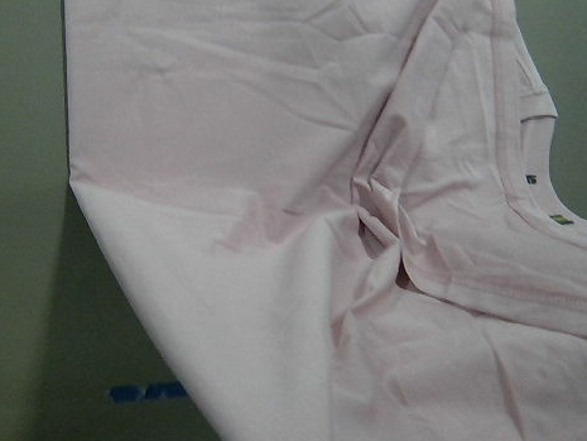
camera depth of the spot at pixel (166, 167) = 38.2 cm
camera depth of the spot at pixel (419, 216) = 44.0 cm
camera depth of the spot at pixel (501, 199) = 46.3 cm
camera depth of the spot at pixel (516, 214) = 46.1 cm
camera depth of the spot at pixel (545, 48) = 47.6 cm
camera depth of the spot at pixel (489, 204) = 45.8 cm
